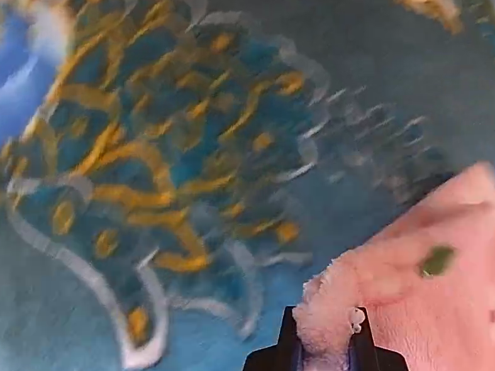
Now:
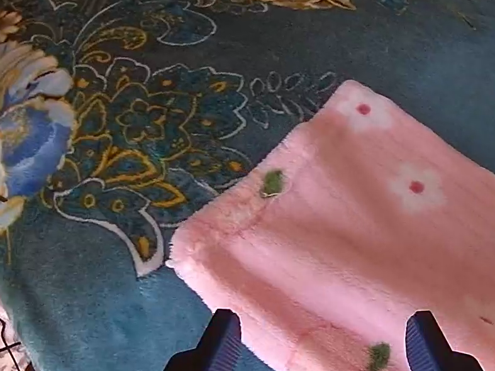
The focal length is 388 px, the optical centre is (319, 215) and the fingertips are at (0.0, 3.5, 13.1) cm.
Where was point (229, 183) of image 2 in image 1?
[275, 259]
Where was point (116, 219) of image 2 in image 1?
[100, 266]
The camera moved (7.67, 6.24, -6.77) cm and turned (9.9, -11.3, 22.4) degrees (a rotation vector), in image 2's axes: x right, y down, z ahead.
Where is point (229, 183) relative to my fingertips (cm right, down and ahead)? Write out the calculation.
Same point in image 1: (275, 259)
Lens distortion: small
With the camera's turn undone = (275, 259) rotated by (-9.9, 11.3, -22.4) degrees = (384, 327)
Parallax in x = 384 − 229 = 155 px
Pixels from centre = 384 − 319 = 65 px
Depth = (focal length × move right − pixels from centre × move ahead) / parallax = (388 × 7.67 − 65 × (-6.77)) / 155 = (2975.96 − (-440.05)) / 155 = 3416.01 / 155 = 22.0 cm
Right of the camera = (x − centre x) × depth / focal length = (229 − 319) × 22.0 / 388 = -5.1 cm
Down from the camera = (y − centre y) × depth / focal length = (183 − 215) × 22.0 / 388 = -1.8 cm
Offset = (right, down, depth) − fingertips = (-5.1, -1.8, 22.0) − (0.0, 3.5, 13.1) = (-5.1, -5.3, 8.9) cm
Is that point where the fingertips would close? no
